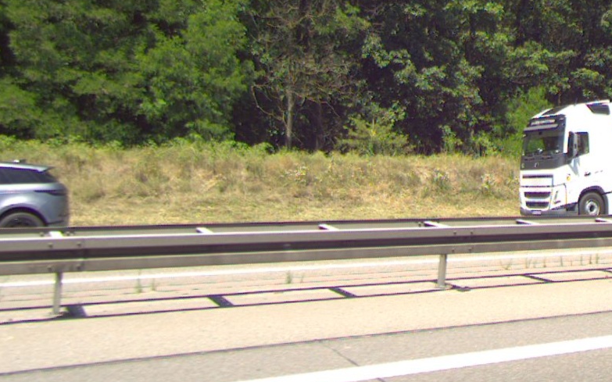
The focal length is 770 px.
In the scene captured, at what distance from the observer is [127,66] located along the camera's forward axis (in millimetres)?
35060

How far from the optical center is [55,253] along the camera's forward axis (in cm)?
723

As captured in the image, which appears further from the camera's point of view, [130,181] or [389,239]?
[130,181]

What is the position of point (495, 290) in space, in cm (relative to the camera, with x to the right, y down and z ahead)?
(207, 106, 832)

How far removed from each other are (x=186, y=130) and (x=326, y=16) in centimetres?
1503

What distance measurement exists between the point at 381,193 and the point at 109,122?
12.7m

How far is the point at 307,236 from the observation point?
8.01m

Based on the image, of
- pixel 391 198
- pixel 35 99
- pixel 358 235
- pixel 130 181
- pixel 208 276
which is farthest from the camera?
pixel 35 99

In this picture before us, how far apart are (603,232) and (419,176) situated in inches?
907

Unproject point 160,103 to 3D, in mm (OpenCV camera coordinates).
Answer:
(-6169, -3732, 35576)

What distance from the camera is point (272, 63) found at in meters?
44.0

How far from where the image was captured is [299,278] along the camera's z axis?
30.6 ft

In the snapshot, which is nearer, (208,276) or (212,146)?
(208,276)

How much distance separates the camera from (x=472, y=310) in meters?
7.37

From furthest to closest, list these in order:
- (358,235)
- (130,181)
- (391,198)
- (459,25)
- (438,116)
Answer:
1. (459,25)
2. (438,116)
3. (391,198)
4. (130,181)
5. (358,235)

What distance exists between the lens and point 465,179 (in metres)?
32.8

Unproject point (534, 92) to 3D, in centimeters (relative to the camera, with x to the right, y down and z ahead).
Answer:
(1473, -614, 4826)

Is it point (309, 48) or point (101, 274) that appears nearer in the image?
point (101, 274)

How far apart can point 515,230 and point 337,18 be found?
109 feet

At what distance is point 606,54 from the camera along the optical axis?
2012 inches

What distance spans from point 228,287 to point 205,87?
2782 centimetres

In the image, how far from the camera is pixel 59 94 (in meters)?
34.2

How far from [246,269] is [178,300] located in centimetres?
235
